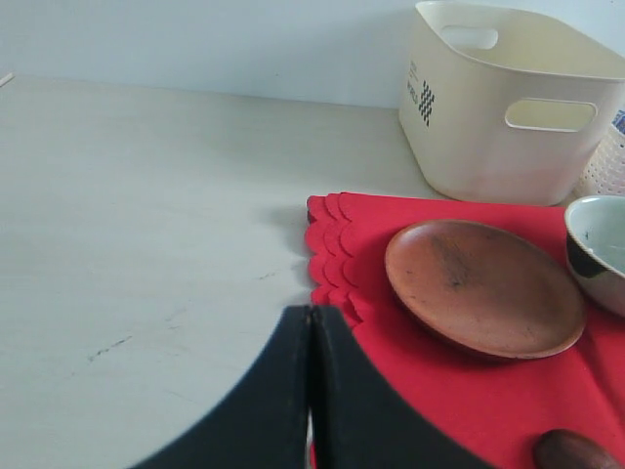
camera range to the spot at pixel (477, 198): 47.5 centimetres.
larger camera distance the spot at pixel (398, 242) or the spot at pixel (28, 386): The spot at pixel (398, 242).
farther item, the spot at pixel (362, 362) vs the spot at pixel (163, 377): The spot at pixel (163, 377).
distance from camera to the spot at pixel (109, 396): 27.9 centimetres.
